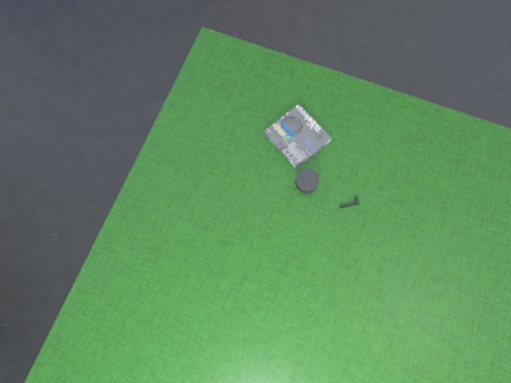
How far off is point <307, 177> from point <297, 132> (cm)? roughly 10.7 centimeters
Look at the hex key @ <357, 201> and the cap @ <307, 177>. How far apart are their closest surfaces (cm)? roughly 5.4 centimeters
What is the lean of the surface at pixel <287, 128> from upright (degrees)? roughly 89°
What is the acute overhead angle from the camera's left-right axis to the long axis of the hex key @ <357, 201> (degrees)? roughly 13°
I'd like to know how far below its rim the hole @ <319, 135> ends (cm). roughly 0.4 centimeters
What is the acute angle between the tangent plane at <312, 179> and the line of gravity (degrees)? roughly 90°
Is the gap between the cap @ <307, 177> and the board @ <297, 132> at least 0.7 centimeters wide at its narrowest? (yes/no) yes
